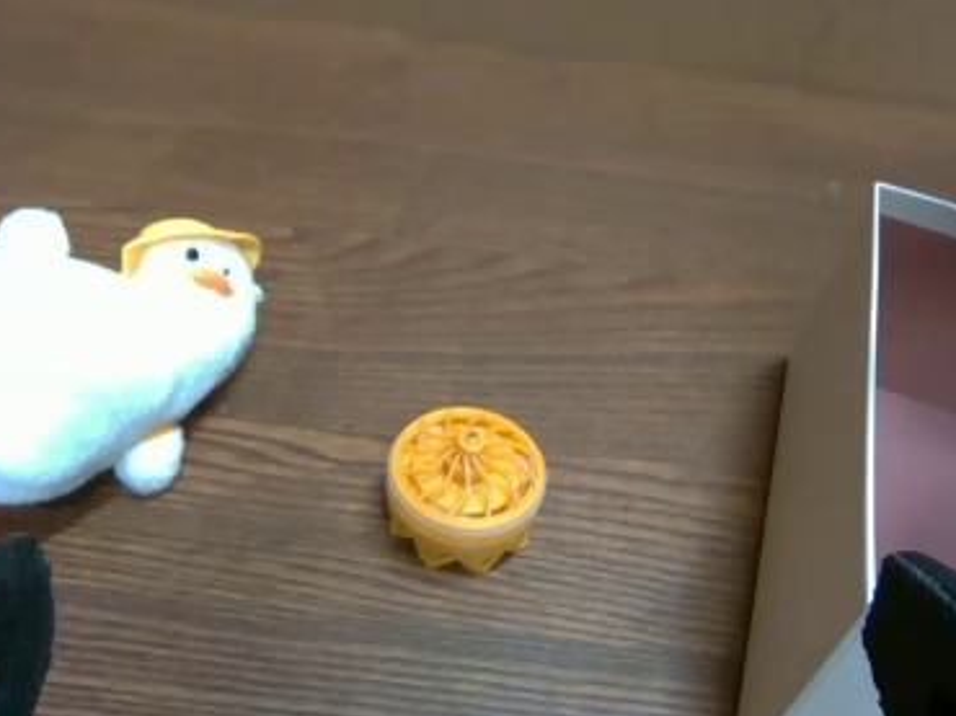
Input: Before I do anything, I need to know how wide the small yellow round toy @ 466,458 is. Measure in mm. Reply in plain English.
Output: Just about 49 mm.
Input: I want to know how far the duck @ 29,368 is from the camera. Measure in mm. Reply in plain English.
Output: Estimated at 235 mm.
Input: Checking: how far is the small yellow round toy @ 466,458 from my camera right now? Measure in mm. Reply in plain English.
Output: I'd say 276 mm.
